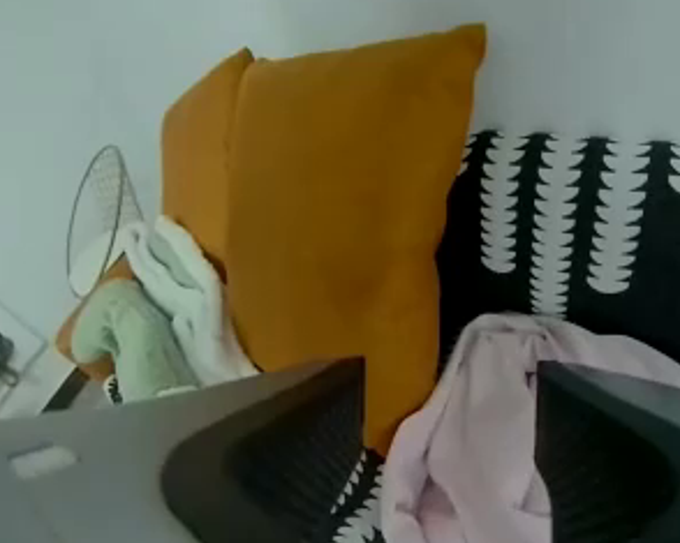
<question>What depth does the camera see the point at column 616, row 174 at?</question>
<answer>30.9 cm</answer>
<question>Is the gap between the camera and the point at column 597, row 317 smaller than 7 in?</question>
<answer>no</answer>
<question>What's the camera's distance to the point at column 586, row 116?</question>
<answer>31.3 cm</answer>
